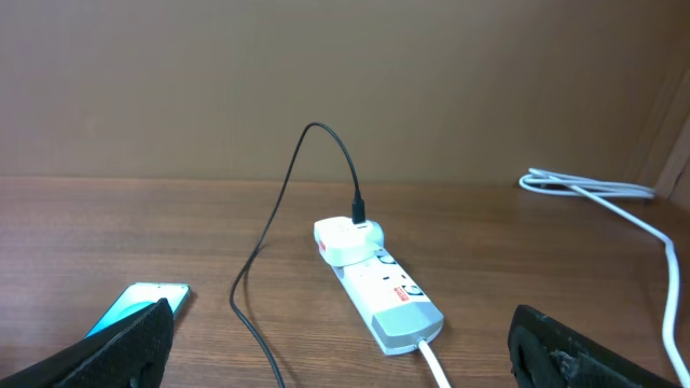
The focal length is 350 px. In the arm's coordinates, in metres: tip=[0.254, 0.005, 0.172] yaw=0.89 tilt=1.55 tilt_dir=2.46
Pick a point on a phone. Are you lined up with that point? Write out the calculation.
Phone: at (142, 294)
Going straight down, the gripper lands: below the picture
Gap right in the picture ≈ -0.203 m
Gap up in the picture ≈ 0.206 m
Picture right, in the arm's axes = (cos(yaw), sin(yaw)) = (cos(0.89), sin(0.89)) = (0.629, 0.777)
Picture up, in the arm's axes = (-sin(yaw), cos(yaw)) = (-0.777, 0.629)
Move = gap right × picture right + gap up × picture up = -0.203 × (0.629, 0.777) + 0.206 × (-0.777, 0.629) = (-0.288, -0.028) m
Target = tip + move = (0.254, 0.005) + (-0.288, -0.028) = (-0.034, -0.023) m
Length of the move = √((-0.288)² + (-0.028)²) = 0.289 m
Lined up (within 0.02 m)? 0.289 ≥ 0.02, so no
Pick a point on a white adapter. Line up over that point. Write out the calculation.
White adapter: at (401, 316)
Going straight down, the gripper lands: below the picture
Gap right in the picture ≈ 0.057 m
Gap up in the picture ≈ 0.167 m
Picture right, in the arm's axes = (cos(yaw), sin(yaw)) = (cos(0.89), sin(0.89)) = (0.629, 0.777)
Picture up, in the arm's axes = (-sin(yaw), cos(yaw)) = (-0.777, 0.629)
Move = gap right × picture right + gap up × picture up = 0.057 × (0.629, 0.777) + 0.167 × (-0.777, 0.629) = (-0.094, 0.149) m
Target = tip + move = (0.254, 0.005) + (-0.094, 0.149) = (0.160, 0.154) m
Length of the move = √((-0.094)² + 0.149²) = 0.176 m
Lined up before moving (within 0.02 m)? 0.176 ≥ 0.02, so no
